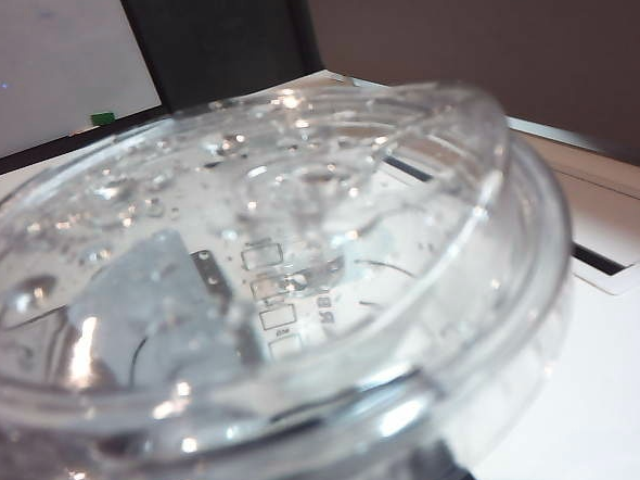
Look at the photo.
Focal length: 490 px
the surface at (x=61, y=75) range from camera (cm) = 238.4
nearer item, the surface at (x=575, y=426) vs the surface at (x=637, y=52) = surface at (x=575, y=426)
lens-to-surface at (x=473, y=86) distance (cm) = 58.2
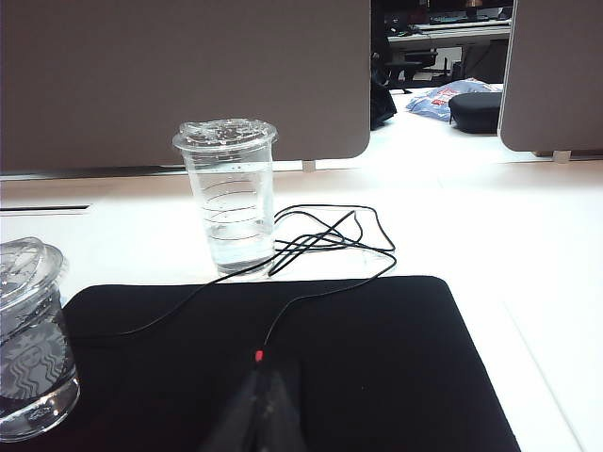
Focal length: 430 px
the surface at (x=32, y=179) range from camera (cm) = 77.4
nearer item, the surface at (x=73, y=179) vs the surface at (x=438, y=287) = surface at (x=438, y=287)
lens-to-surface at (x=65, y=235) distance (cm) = 55.5
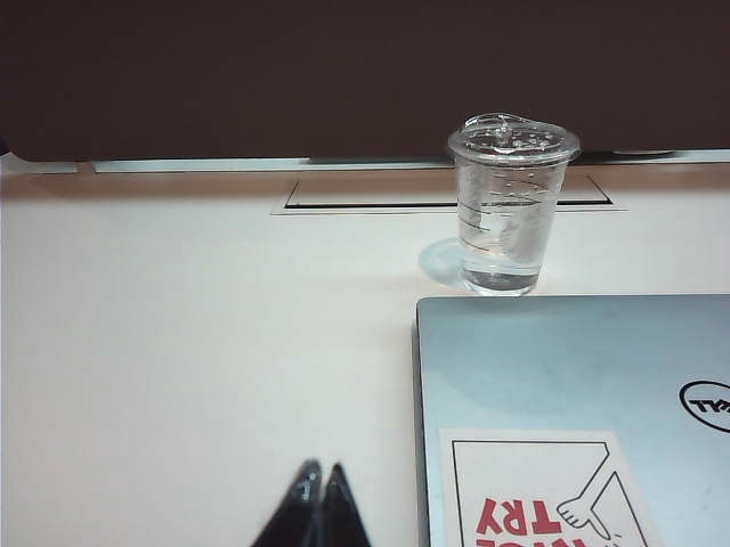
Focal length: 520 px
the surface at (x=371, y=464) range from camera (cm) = 28.1
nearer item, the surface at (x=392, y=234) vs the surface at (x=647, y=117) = surface at (x=392, y=234)
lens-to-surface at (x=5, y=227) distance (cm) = 58.6
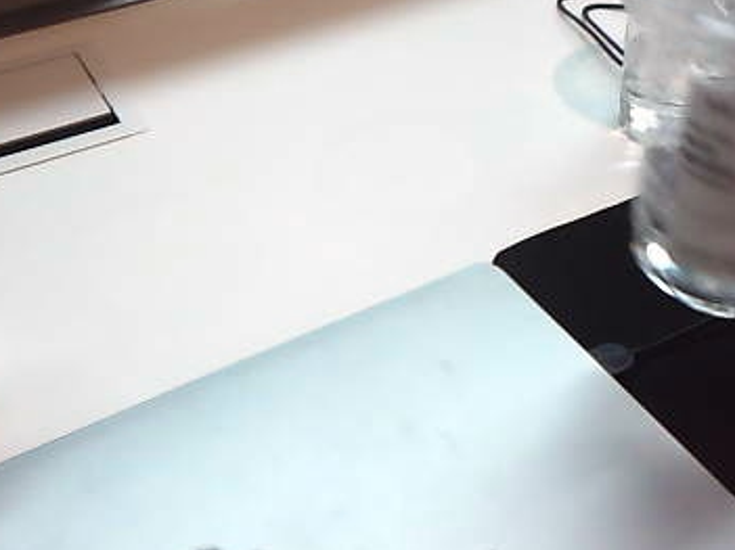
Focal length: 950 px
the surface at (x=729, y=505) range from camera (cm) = 33.4
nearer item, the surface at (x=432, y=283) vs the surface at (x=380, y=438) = surface at (x=380, y=438)
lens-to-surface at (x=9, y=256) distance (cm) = 45.8
